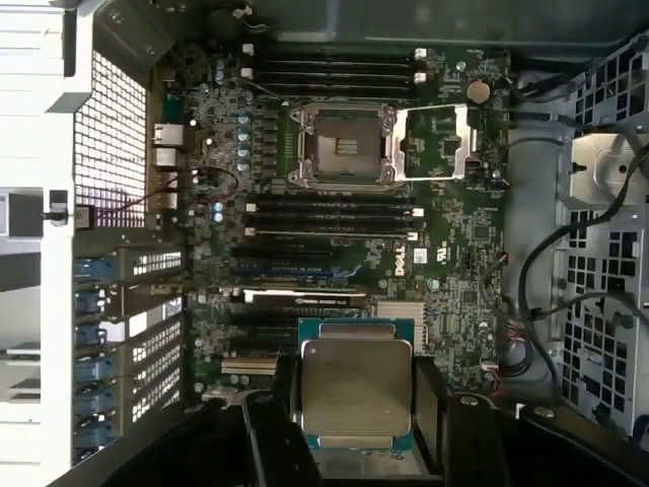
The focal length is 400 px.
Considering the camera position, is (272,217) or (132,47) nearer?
(132,47)

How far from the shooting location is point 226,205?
0.36 m

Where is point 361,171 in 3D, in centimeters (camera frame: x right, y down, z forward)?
(3.2, -6.7, 35.4)

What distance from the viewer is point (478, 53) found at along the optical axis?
1.156ft

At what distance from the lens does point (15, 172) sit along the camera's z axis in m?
0.38

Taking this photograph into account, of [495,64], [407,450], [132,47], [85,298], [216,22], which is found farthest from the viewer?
[495,64]

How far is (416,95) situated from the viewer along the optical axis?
353 mm

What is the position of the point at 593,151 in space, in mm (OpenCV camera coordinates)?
(186, -67, 275)

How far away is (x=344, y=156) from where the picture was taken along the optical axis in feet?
1.16

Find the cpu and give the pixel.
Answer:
(357, 388)

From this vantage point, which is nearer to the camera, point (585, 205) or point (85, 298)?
point (85, 298)

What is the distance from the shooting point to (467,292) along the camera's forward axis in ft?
1.18

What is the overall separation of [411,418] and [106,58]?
28.2 cm

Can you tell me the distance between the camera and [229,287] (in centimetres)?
29.5

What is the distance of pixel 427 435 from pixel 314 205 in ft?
0.82

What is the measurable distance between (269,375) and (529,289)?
0.25 metres

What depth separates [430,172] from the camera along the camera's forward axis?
0.36 meters

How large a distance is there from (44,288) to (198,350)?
0.565ft
